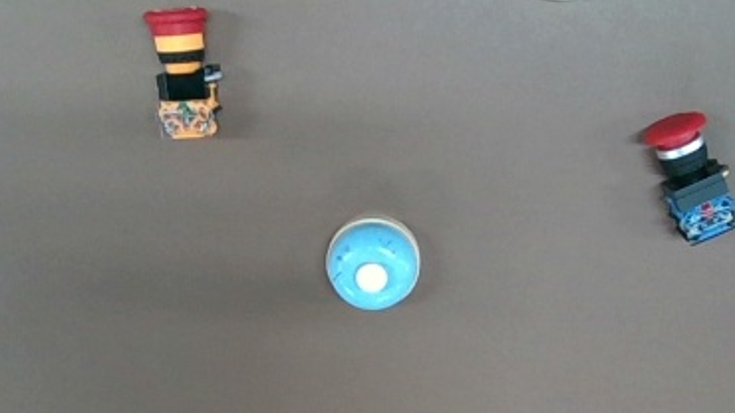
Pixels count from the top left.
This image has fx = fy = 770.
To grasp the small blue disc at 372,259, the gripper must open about 5.9 cm.
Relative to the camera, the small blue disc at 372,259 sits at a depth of 49.2 cm.
